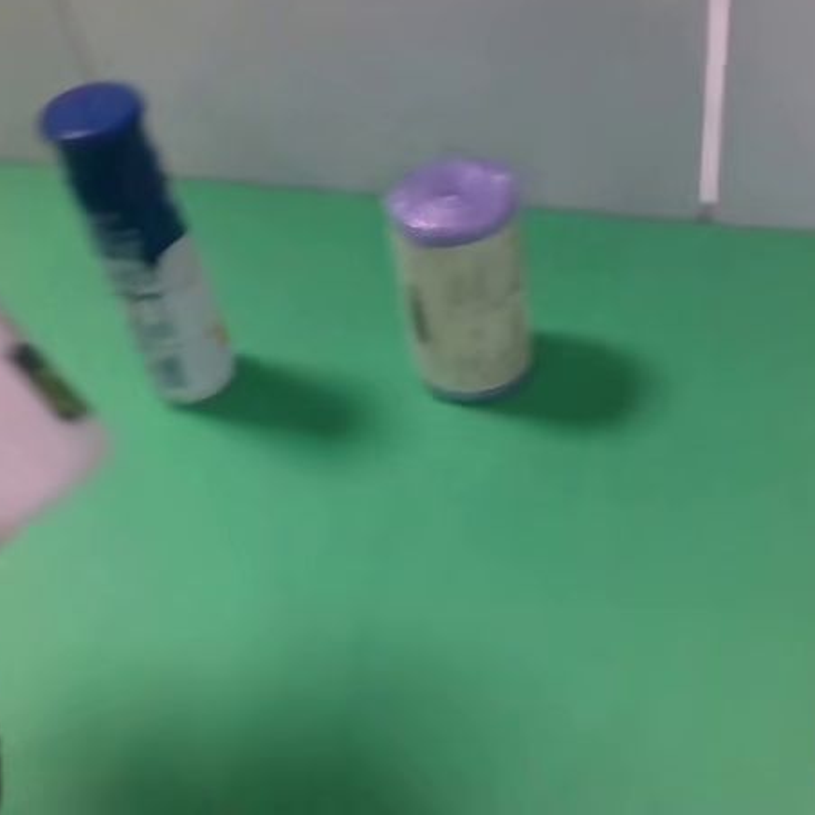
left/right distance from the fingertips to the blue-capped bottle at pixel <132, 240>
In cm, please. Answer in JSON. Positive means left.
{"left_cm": 11.1}

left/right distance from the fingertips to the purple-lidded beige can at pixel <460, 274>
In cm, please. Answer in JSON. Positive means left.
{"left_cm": -3.8}

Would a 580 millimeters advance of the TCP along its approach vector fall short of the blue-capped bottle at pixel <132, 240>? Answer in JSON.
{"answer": false}

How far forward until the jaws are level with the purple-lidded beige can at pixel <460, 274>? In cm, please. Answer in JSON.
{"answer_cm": 37.5}

